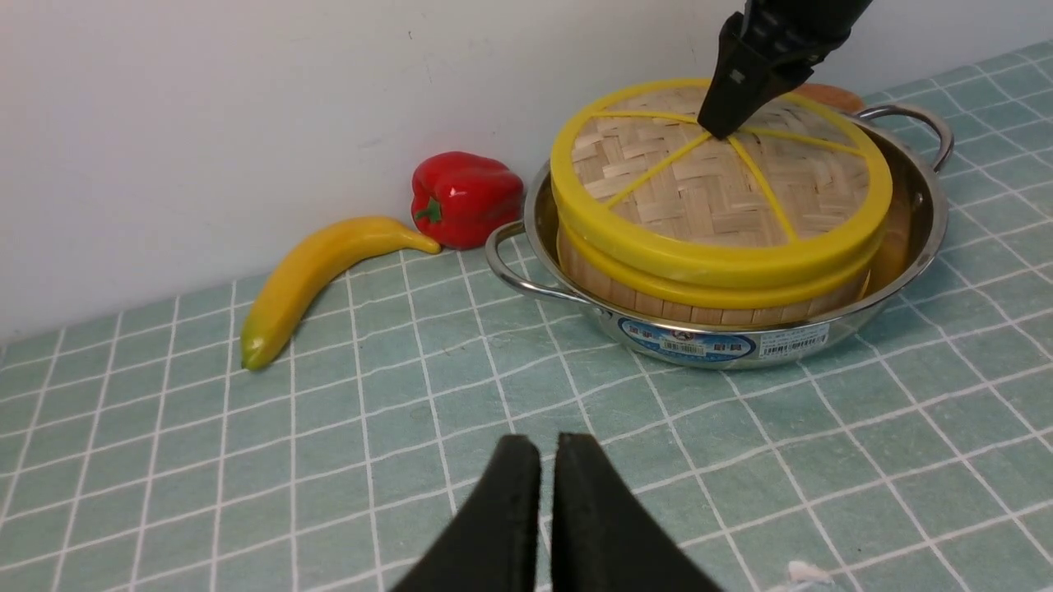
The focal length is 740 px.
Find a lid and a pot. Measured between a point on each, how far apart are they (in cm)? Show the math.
Lid: at (747, 210), depth ~ 45.8 cm
Pot: at (700, 346), depth ~ 44.6 cm
Difference in the image plane ~ 8.9 cm
Depth difference = 45.8 - 44.6 = 1.2 cm
Straight-line distance = sqrt(difference in the image plane**2 + depth difference**2) = sqrt(8.9**2 + 1.2**2) = 9.0 cm
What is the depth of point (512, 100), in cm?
61.7
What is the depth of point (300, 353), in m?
0.564
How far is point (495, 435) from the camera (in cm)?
47.9
